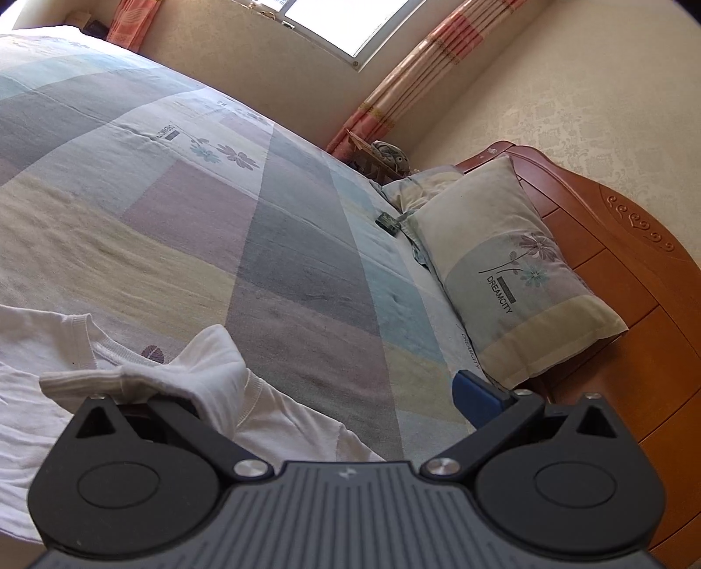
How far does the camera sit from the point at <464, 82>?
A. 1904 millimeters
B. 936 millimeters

A

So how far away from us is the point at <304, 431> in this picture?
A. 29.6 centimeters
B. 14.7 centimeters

A

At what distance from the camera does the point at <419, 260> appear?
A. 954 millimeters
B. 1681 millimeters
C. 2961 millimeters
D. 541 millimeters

A

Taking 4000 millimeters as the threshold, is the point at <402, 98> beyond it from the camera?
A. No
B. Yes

A

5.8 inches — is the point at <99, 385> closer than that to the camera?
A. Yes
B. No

A

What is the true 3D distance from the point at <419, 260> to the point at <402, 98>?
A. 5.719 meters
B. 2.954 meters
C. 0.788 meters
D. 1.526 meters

D

